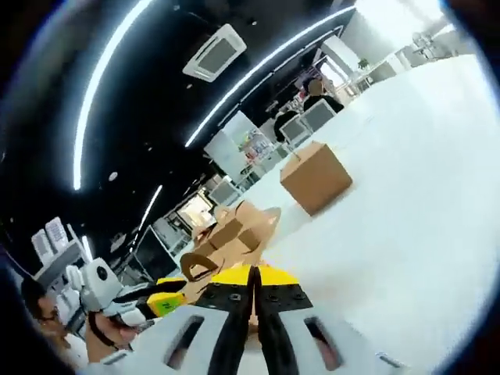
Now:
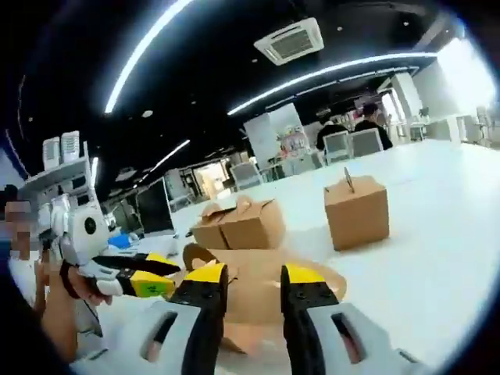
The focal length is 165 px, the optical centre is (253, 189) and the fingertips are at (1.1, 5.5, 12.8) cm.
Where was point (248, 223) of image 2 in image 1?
[229, 227]
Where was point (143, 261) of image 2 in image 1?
[155, 286]
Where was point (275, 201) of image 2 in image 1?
[246, 199]
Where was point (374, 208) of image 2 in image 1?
[323, 165]
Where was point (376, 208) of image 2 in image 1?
[325, 165]
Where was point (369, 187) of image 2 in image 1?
[311, 149]
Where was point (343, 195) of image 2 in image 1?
[292, 167]
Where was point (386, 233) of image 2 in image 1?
[348, 182]
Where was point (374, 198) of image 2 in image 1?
[319, 157]
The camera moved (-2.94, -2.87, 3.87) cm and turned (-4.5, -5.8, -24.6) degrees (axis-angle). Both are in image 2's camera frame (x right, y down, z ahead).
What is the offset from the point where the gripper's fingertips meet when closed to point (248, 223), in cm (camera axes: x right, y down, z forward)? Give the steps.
Match in image 1: (229, 227)
Lens distortion: small
Corrected for the turn = (229, 227) rotated by (4.5, 5.8, 24.6) degrees = (235, 204)
Parallax in y = 204 - 223 = -19 px
Pixels from centre = 204 - 189 = 15 px
Depth = (focal length * move down - pixels from centre * move ahead) / parallax = (165 * (-2.87) - 15 * 3.87) / (-19) = (-473.55 - 58.05) / (-19) = -531.6 / (-19) = 28.0 cm
Right of the camera ≈ -0.8 cm
Down from the camera ≈ 6.0 cm
Offset = (right, down, depth) - fingertips = (-0.8, 6.0, 28.0) - (1.1, 5.5, 12.8) = (-1.9, 0.5, 15.2) cm
Between the fingers? no
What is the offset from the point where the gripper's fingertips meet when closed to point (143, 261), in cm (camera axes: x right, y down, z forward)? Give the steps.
Match in image 1: (155, 286)
Lens distortion: too large to triangulate
Estimated depth ≈ 16.0 cm
Right of the camera ≈ -14.0 cm
Down from the camera ≈ 9.2 cm
Offset = (right, down, depth) - fingertips = (-14.0, 9.2, 16.0) - (1.1, 5.5, 12.8) = (-15.1, 3.7, 3.2) cm
Between the fingers? no
